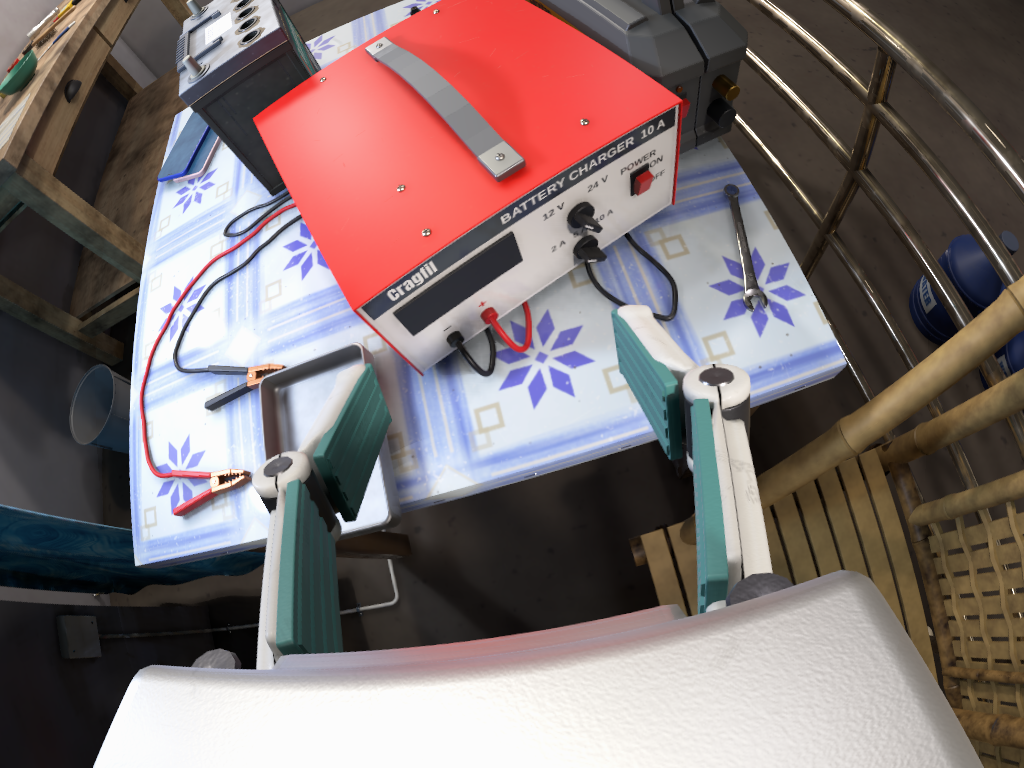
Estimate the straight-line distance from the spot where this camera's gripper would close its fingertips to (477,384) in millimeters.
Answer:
293

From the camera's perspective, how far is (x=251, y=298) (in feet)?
1.824

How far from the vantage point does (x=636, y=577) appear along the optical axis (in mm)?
1041

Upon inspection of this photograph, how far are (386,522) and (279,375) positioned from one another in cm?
18.9

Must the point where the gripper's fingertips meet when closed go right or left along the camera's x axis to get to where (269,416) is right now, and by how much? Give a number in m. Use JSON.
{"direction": "left", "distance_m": 0.232}

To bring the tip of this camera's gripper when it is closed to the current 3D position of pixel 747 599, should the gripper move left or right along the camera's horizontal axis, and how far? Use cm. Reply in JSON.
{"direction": "right", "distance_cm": 3.2}

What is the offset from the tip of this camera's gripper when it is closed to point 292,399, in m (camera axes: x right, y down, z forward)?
(-0.213, 0.015, 0.324)

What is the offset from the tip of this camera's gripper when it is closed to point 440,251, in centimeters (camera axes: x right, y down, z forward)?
(-4.3, -9.0, 17.6)

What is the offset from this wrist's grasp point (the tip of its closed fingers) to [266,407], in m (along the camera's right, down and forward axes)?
(-0.235, 0.022, 0.308)

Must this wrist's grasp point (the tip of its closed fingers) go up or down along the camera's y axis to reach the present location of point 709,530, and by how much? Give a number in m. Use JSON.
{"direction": "down", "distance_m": 0.023}

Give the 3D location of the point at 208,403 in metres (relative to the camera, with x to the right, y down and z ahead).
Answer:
(-0.326, 0.021, 0.506)

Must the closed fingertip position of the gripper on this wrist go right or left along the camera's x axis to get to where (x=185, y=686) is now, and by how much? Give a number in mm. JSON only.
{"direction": "left", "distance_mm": 36}

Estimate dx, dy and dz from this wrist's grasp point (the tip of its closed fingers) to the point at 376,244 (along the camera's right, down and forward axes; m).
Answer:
(-0.090, -0.098, 0.182)

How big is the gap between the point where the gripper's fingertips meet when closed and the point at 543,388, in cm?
28.1

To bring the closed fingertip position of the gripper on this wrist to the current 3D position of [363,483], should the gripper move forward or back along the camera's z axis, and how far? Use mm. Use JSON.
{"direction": "back", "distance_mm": 19}

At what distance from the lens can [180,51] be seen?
449mm

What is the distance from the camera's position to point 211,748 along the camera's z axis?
1.65 inches

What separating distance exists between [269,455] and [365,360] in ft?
0.429

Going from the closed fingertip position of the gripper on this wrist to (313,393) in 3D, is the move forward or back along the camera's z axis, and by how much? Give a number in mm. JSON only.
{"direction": "forward", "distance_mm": 321}
